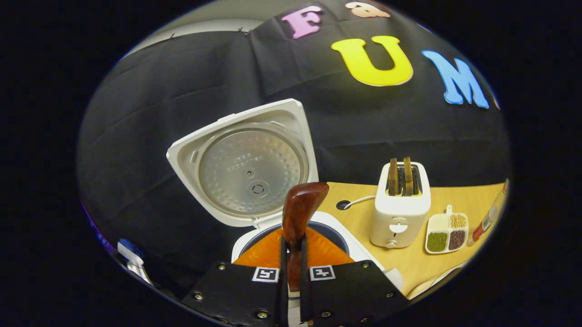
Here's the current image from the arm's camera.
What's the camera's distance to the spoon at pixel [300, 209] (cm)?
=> 9.5
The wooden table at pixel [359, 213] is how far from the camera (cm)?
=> 43.3
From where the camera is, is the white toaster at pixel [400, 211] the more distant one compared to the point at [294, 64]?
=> No
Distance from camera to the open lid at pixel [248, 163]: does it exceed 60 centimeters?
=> No
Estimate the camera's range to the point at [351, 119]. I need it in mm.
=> 600
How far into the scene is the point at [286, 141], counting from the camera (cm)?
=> 24.1
